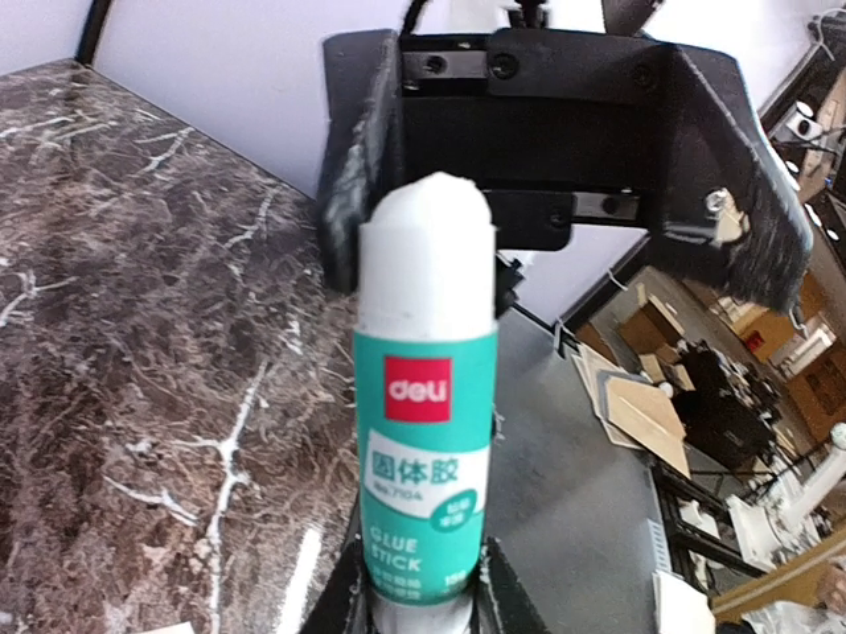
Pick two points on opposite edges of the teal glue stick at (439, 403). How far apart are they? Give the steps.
Actual span ≈ 2.1 cm
Endpoints: (357, 403), (492, 403)
Span in pixels = 492 − 357 = 135 px
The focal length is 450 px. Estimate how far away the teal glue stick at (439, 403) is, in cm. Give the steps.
Distance from the camera = focal length × actual span / span in pixels = 450 × 2.1 / 135 = 7.0 cm
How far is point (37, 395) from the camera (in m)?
0.25
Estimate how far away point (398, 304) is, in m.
0.06
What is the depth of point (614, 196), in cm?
13.4
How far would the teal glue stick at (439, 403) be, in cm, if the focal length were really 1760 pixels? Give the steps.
Distance from the camera = focal length × actual span / span in pixels = 1760 × 2.1 / 135 = 27.4 cm
